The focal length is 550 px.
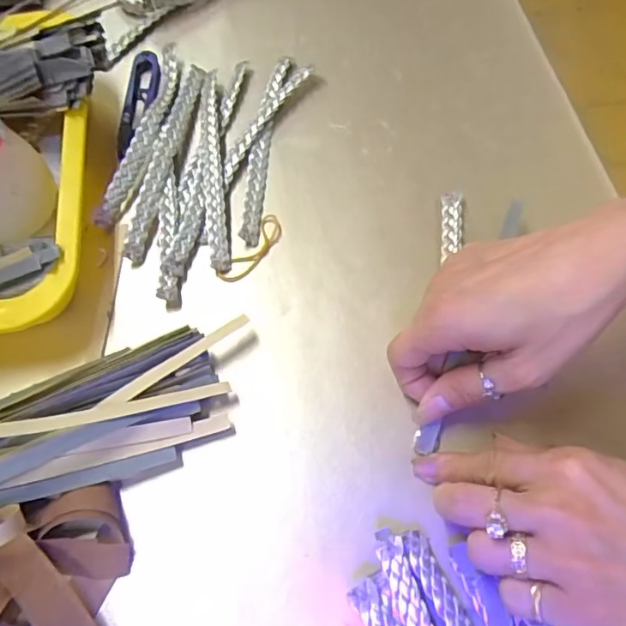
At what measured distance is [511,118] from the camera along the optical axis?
0.393 meters

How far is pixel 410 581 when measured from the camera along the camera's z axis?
9.71 inches

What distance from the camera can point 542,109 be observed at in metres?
0.386

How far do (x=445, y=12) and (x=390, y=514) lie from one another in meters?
0.407

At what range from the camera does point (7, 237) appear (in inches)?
13.24

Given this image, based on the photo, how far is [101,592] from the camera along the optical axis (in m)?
0.259

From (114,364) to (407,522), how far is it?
17.5 centimetres

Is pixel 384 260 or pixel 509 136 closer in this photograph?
pixel 384 260

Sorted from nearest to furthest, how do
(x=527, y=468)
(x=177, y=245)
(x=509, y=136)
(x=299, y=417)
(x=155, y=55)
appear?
(x=527, y=468)
(x=299, y=417)
(x=177, y=245)
(x=509, y=136)
(x=155, y=55)

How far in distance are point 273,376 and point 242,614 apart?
11.9 cm

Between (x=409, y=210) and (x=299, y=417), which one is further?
(x=409, y=210)

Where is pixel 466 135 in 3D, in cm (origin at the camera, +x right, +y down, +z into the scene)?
(11.0, -12.7, 39.0)

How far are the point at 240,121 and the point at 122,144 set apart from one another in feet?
0.280

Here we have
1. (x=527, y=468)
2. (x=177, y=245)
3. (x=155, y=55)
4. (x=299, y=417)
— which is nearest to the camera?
(x=527, y=468)

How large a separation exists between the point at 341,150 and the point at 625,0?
1749mm

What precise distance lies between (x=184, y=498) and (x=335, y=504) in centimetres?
7.9

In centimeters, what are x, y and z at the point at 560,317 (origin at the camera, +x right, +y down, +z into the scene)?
(10.8, 0.2, 23.8)

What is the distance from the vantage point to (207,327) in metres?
0.330

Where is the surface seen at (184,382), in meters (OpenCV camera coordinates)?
(-0.070, 0.038, 0.298)

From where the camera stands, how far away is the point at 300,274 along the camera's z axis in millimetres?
339

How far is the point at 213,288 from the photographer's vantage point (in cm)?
33.8

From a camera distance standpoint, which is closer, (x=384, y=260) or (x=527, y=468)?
(x=527, y=468)

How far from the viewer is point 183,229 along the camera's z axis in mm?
345
